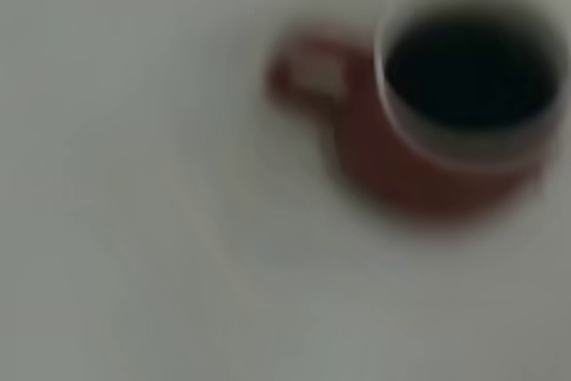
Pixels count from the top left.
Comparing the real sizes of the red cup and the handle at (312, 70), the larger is the red cup.
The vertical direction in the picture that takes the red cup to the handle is up.
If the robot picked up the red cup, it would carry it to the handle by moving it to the left in the frame.
